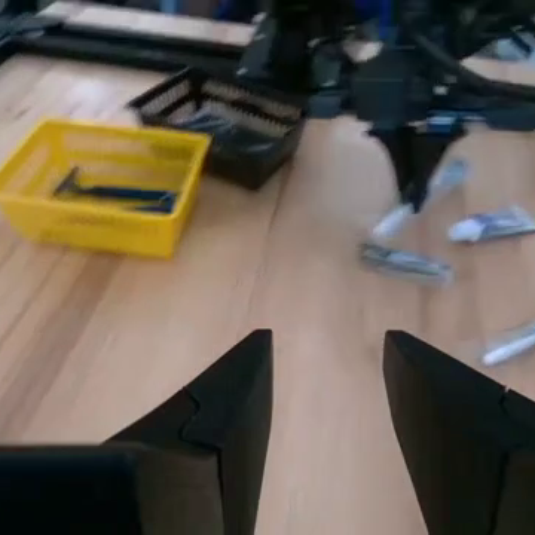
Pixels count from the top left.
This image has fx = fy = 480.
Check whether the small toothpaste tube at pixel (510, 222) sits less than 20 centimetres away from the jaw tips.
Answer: no
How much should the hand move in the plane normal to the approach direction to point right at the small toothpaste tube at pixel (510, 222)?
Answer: 19.4 centimetres right and 5.2 centimetres down
